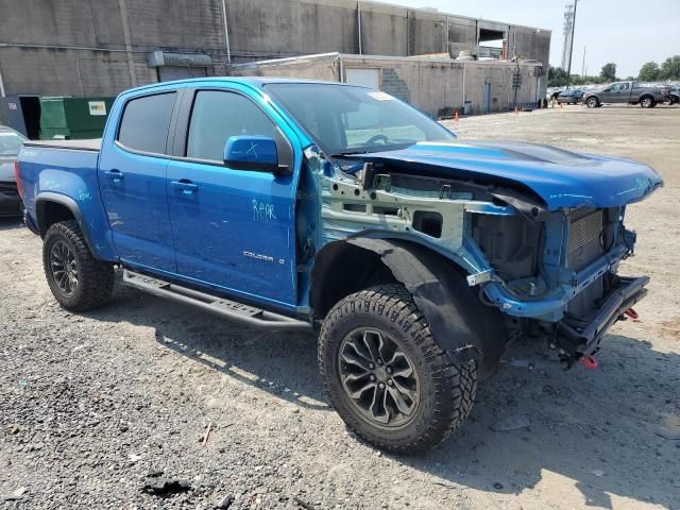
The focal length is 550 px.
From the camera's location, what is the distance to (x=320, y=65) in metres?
29.0

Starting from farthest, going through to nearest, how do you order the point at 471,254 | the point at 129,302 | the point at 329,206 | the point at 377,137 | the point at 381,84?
the point at 381,84 → the point at 129,302 → the point at 377,137 → the point at 329,206 → the point at 471,254

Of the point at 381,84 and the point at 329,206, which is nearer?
the point at 329,206

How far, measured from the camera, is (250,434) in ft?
10.5

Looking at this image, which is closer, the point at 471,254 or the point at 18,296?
the point at 471,254

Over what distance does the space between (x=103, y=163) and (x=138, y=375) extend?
5.91 ft

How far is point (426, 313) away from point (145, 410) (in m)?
1.97

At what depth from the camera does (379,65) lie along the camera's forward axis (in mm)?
31438

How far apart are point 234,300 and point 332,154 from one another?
129 cm

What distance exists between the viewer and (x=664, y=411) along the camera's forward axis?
10.8 feet

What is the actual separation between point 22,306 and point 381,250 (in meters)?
4.20

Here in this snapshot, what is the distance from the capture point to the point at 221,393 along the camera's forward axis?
3660 millimetres

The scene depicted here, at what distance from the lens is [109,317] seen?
5066 mm

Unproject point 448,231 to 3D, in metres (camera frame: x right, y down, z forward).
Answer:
(0.53, -0.12, 2.64)

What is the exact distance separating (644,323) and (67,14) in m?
29.2

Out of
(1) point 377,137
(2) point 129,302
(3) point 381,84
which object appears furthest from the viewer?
(3) point 381,84

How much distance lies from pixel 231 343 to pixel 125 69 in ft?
93.6

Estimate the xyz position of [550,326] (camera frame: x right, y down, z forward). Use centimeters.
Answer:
(107, 37, 279)

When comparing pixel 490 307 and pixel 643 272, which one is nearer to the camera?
pixel 490 307

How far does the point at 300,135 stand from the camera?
3.25 meters

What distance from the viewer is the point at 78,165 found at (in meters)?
4.76

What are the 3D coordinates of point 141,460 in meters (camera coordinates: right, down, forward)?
(-1.07, 1.11, 2.96)

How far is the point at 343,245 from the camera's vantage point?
3041 millimetres
